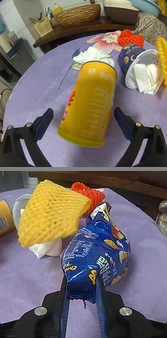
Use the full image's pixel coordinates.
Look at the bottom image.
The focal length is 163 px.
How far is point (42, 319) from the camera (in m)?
0.073
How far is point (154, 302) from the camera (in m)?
0.171
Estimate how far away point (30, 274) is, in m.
0.228
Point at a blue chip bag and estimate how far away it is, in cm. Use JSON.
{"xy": [98, 253], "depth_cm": 12.9}
